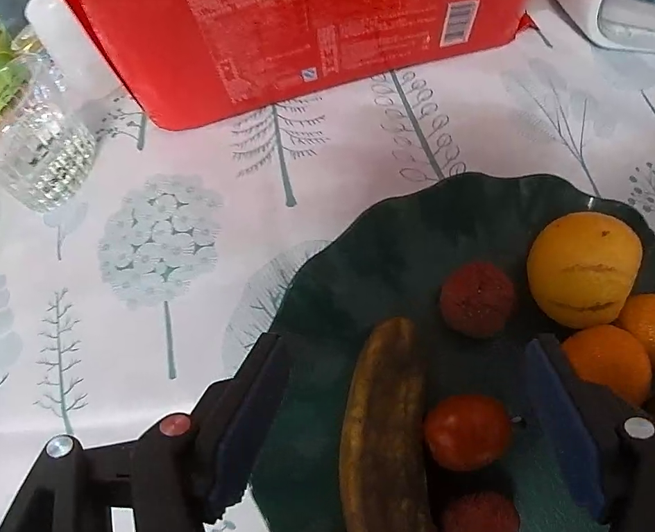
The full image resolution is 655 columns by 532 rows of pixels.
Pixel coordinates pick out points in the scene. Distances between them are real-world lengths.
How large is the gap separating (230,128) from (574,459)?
0.846 feet

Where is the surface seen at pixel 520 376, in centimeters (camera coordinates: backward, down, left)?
(-17.6, 5.2, -8.6)

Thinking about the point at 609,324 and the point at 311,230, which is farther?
the point at 311,230

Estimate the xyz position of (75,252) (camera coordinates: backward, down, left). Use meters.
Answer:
(-0.245, -0.006, 0.166)

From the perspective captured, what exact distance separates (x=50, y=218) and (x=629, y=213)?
36.4 centimetres

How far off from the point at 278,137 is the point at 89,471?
0.717ft

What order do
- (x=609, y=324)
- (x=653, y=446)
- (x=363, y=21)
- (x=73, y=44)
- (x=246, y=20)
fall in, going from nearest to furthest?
(x=653, y=446)
(x=609, y=324)
(x=246, y=20)
(x=363, y=21)
(x=73, y=44)

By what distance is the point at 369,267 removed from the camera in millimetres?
194

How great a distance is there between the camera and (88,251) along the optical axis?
0.24 metres

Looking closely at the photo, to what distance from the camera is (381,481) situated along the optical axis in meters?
0.14

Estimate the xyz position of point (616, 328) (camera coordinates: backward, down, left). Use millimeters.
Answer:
(-145, 28, -117)

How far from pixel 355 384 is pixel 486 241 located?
0.09 m

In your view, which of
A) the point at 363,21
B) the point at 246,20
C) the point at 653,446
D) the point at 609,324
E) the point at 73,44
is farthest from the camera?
the point at 73,44

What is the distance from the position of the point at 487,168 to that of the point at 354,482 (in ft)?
0.59

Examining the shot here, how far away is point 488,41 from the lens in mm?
254

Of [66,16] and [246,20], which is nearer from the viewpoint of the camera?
[246,20]

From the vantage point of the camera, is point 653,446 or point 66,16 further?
point 66,16

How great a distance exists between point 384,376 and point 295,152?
0.480 ft

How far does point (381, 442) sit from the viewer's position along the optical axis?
0.15 m

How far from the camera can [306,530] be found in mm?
151

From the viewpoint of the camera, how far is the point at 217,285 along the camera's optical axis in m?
0.22

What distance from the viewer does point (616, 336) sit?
14.1 cm

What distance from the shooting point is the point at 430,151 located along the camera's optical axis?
0.777 ft
